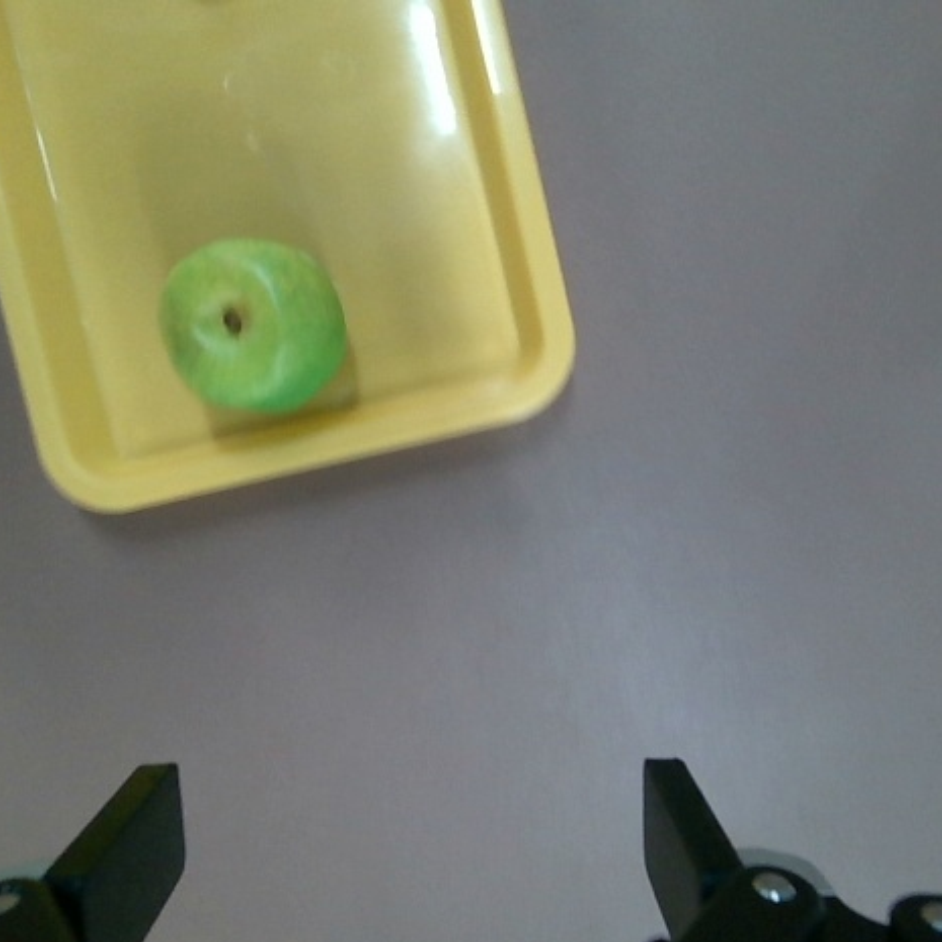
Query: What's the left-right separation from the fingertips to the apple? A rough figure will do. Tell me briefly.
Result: That's 76 millimetres left.
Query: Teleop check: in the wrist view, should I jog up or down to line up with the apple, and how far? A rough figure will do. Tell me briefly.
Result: Estimate: 112 millimetres up.
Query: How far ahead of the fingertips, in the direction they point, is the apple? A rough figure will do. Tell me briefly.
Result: 172 millimetres ahead.
